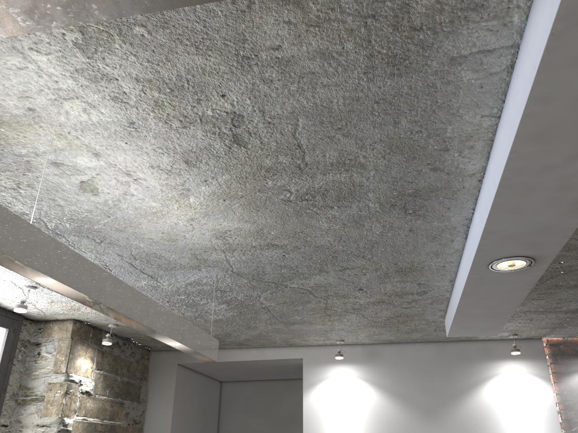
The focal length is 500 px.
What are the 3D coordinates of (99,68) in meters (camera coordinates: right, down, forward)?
(-0.53, -0.41, 1.41)

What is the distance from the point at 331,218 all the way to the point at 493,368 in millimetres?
3054

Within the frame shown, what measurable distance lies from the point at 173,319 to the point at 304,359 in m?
2.89

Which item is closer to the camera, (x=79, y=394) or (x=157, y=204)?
(x=157, y=204)

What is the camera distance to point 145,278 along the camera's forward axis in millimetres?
3083

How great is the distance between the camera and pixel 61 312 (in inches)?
152

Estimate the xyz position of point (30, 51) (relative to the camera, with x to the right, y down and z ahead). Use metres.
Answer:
(-0.69, -0.44, 1.35)

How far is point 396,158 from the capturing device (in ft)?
5.97

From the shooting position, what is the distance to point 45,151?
5.90 feet

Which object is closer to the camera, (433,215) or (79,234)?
(433,215)

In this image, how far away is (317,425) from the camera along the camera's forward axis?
181 inches

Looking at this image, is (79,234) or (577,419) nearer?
(79,234)

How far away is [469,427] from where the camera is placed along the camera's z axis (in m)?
4.33

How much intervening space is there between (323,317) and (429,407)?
57.1 inches

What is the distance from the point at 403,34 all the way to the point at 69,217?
67.2 inches

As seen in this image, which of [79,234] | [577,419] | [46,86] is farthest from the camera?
[577,419]

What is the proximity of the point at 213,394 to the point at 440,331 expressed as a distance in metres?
3.01

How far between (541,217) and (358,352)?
3150 millimetres

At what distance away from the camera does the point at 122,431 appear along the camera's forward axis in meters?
4.50

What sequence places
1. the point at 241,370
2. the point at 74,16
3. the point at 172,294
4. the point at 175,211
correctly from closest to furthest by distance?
the point at 74,16 < the point at 175,211 < the point at 172,294 < the point at 241,370

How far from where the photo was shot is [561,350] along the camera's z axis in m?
4.01

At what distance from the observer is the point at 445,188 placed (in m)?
2.02

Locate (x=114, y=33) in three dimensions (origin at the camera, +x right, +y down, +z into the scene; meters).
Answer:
(-0.45, -0.47, 1.29)
